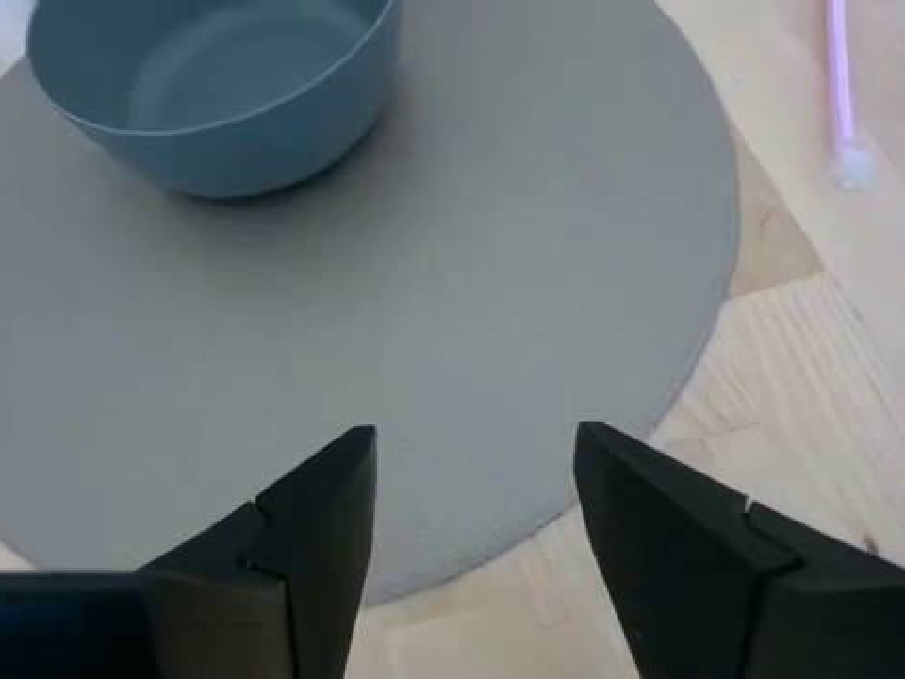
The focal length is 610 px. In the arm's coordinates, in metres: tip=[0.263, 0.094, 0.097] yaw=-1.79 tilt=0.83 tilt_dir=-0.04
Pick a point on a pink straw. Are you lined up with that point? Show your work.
Pink straw: pixel (855, 163)
Spot straight below the gripper: (506, 536)
Offset right in the picture ≈ 0.150 m
Offset up in the picture ≈ 0.144 m
Picture right, in the arm's axes = (cos(yaw), sin(yaw)) = (cos(-1.79), sin(-1.79)) = (-0.217, -0.976)
Picture up, in the arm's axes = (-sin(yaw), cos(yaw)) = (0.976, -0.217)
Move = offset right × picture right + offset up × picture up = 0.150 × (-0.217, -0.976) + 0.144 × (0.976, -0.217) = (0.108, -0.178) m
Goal = tip + move = (0.263, 0.094) + (0.108, -0.178) = (0.371, -0.084) m
Length of the move = √(0.108² + (-0.178)²) = 0.208 m
Lined up (within 0.02 m)? 0.208 ≥ 0.02, so no
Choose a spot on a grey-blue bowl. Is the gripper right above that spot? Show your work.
Grey-blue bowl: pixel (227, 91)
Spot straight below the gripper: (506, 536)
Offset right in the picture ≈ -0.128 m
Offset up in the picture ≈ 0.220 m
Picture right, in the arm's axes = (cos(yaw), sin(yaw)) = (cos(-1.79), sin(-1.79)) = (-0.217, -0.976)
Picture up, in the arm's axes = (-sin(yaw), cos(yaw)) = (0.976, -0.217)
Move = offset right × picture right + offset up × picture up = -0.128 × (-0.217, -0.976) + 0.220 × (0.976, -0.217) = (0.242, 0.077) m
Goal = tip + move = (0.263, 0.094) + (0.242, 0.077) = (0.505, 0.171) m
Length of the move = √(0.242² + 0.077²) = 0.254 m
Lined up (within 0.02 m)? 0.254 ≥ 0.02, so no
